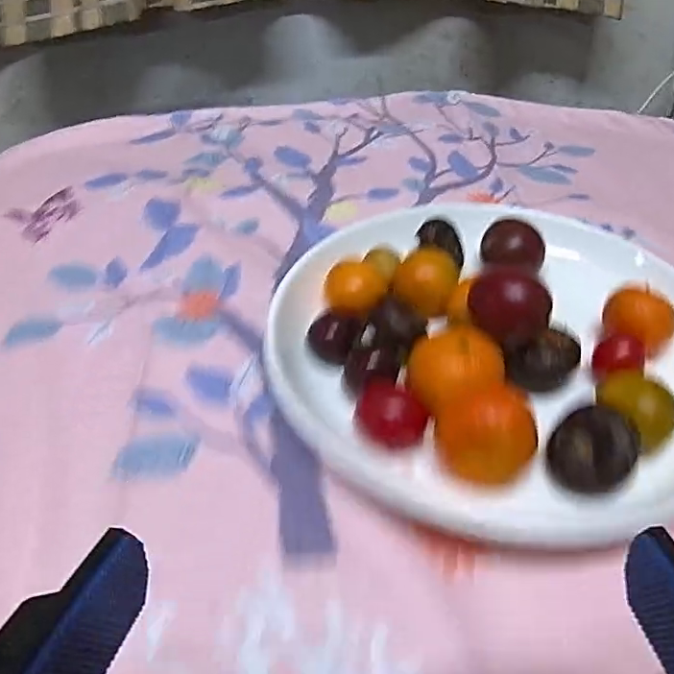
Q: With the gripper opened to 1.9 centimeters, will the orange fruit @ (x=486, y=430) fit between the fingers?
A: nope
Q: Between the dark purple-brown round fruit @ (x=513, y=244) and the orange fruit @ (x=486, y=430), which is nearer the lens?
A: the orange fruit
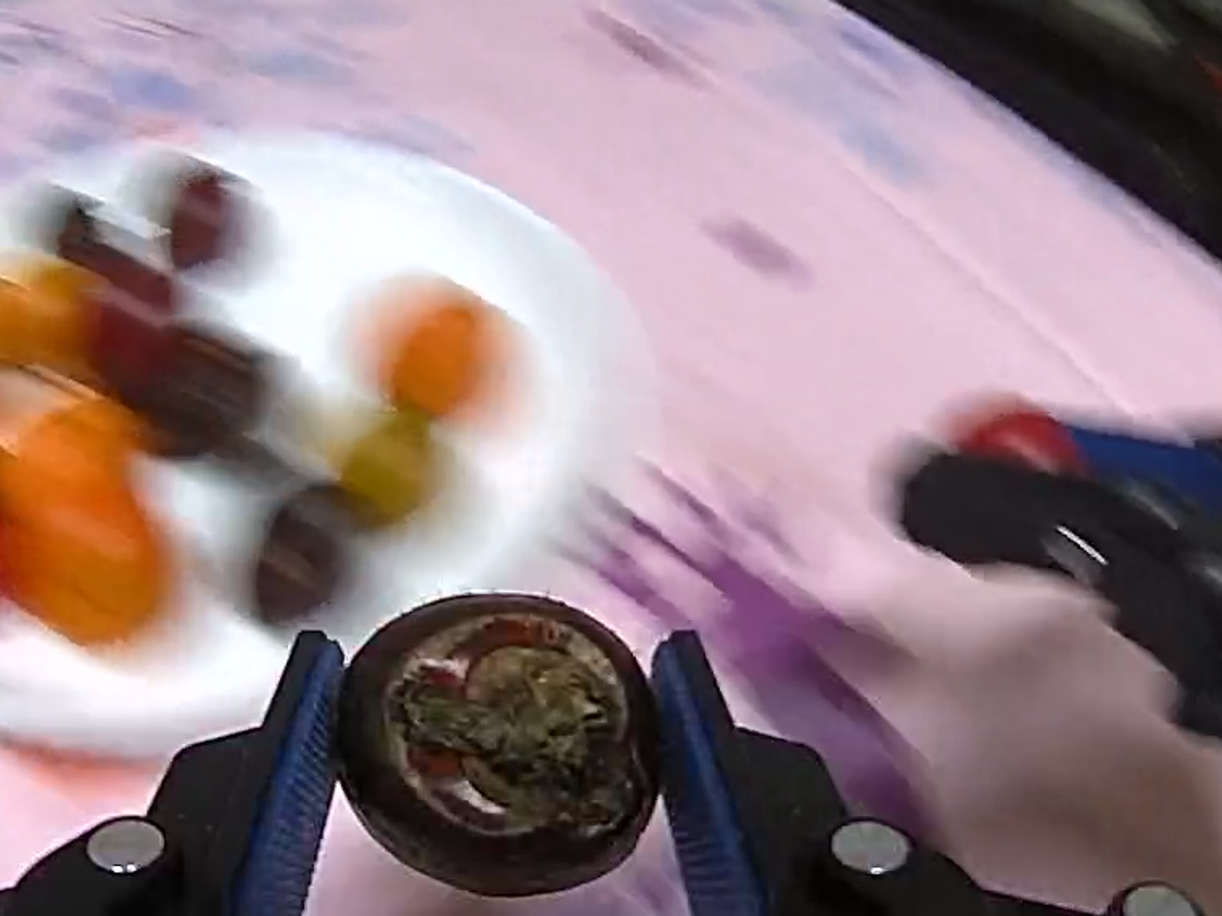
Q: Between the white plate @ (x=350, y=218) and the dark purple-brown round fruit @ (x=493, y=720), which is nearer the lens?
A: the dark purple-brown round fruit
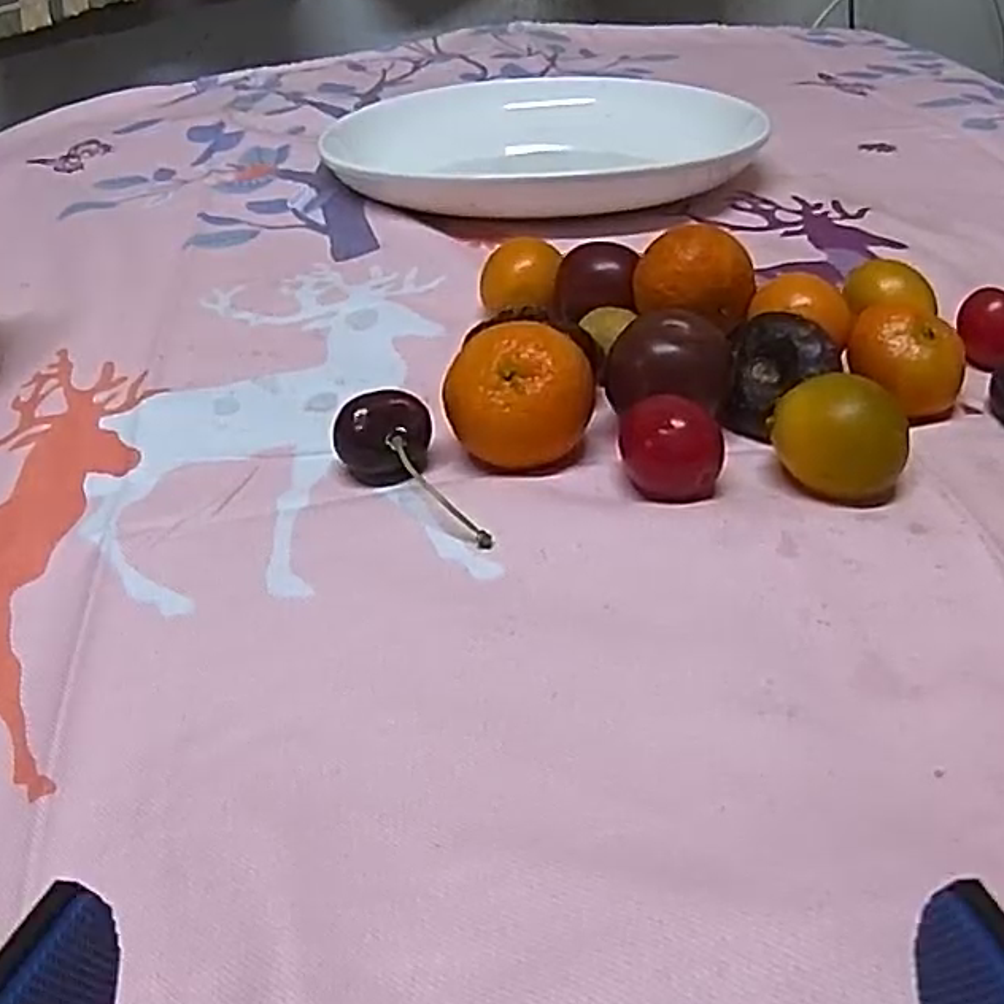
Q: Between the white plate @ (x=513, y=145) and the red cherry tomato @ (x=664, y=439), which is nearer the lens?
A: the red cherry tomato
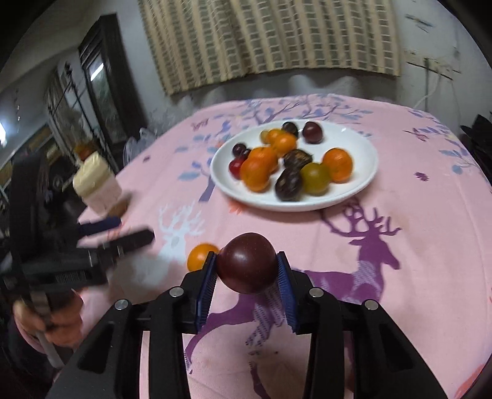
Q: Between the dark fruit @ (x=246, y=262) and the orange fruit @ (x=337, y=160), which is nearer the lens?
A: the dark fruit
